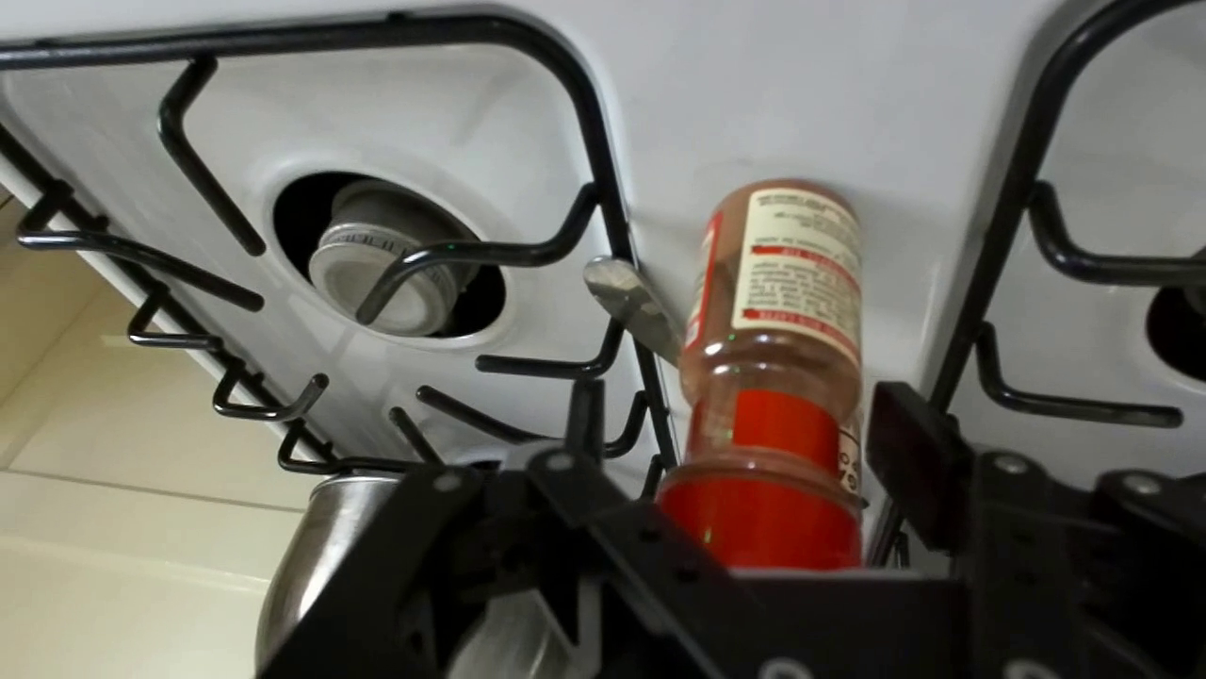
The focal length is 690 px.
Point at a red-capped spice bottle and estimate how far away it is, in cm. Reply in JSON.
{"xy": [756, 493], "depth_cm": 13.2}
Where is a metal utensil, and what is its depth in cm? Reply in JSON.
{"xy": [622, 290], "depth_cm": 23.4}
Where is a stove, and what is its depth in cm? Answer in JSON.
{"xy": [571, 119], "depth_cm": 19.9}
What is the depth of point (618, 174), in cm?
20.2
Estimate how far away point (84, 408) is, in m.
1.20
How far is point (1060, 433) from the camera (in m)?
0.28
